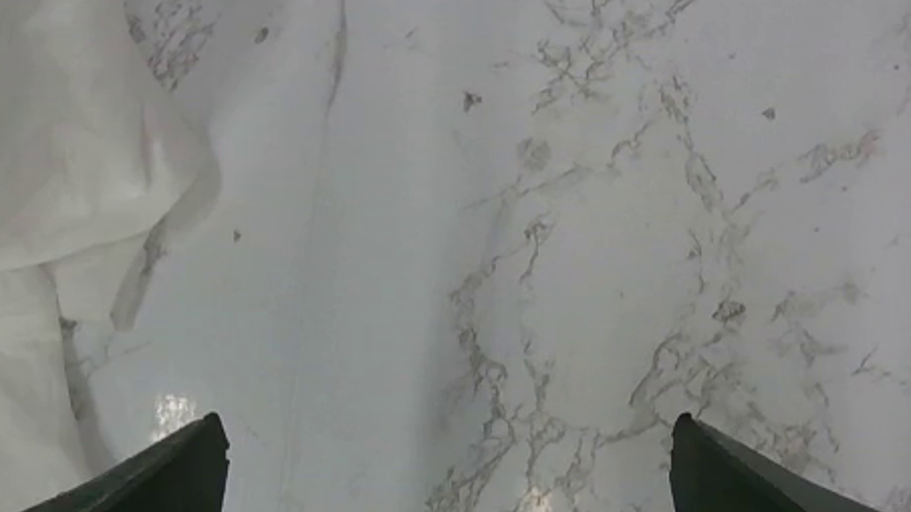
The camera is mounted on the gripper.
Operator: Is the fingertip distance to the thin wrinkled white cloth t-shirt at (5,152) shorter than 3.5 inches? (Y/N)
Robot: N
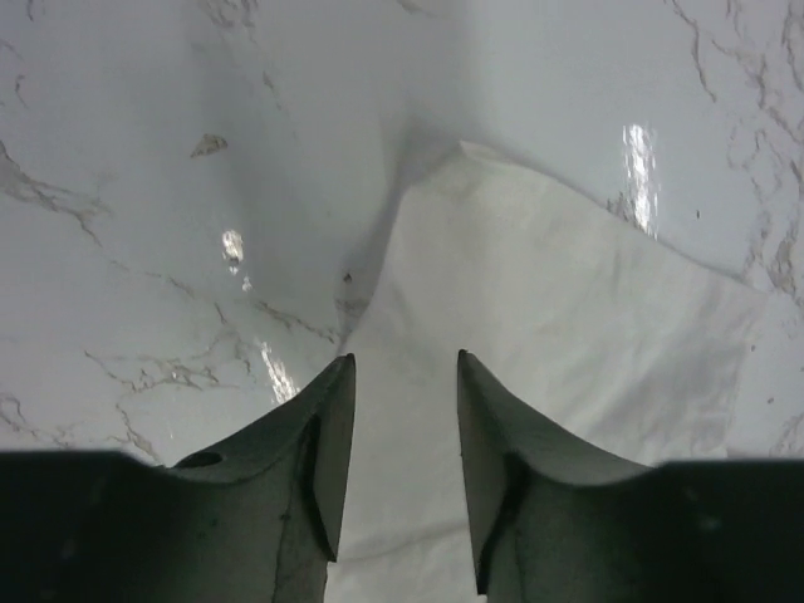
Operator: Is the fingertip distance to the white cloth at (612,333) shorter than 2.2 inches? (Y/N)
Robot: N
